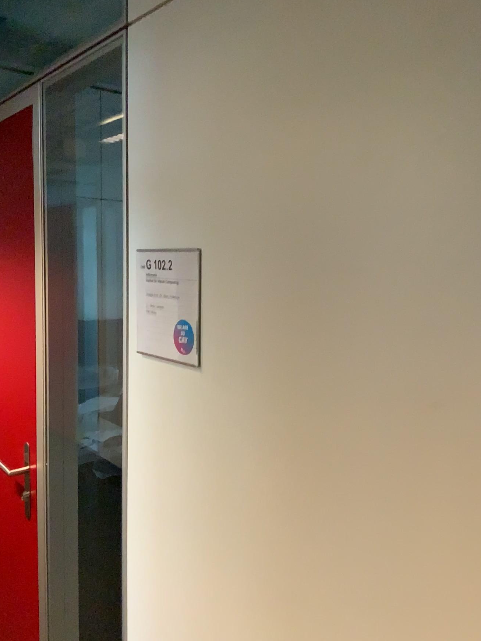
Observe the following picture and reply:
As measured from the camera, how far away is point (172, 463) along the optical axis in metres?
1.14

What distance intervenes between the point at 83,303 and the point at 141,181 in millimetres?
618

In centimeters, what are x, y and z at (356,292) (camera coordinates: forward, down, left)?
(76, -4, -15)

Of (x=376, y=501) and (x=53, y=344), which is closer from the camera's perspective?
(x=376, y=501)

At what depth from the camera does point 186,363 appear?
1080mm

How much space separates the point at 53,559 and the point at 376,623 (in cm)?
120

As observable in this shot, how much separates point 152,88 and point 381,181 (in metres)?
0.60

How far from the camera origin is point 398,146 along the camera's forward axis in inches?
27.6

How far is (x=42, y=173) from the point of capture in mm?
1599

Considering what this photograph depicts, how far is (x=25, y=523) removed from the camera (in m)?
1.83

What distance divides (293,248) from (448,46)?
33 cm

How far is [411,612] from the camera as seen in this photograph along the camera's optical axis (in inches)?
28.6

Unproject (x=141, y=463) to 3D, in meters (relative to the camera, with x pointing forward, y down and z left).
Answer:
(1.22, 0.29, 0.20)

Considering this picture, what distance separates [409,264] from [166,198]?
21.7 inches

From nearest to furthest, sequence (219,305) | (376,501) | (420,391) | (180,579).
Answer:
1. (420,391)
2. (376,501)
3. (219,305)
4. (180,579)

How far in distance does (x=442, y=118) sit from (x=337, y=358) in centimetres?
33

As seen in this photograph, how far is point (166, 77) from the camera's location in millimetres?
1089

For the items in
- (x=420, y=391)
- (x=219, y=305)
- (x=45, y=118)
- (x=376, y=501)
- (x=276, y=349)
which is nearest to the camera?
(x=420, y=391)

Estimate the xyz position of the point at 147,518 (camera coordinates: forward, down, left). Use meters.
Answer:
(1.22, 0.41, 0.19)

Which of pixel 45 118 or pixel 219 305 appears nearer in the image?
pixel 219 305

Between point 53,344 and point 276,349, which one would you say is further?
point 53,344

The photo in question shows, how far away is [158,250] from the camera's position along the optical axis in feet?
3.70

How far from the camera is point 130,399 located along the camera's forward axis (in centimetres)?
124
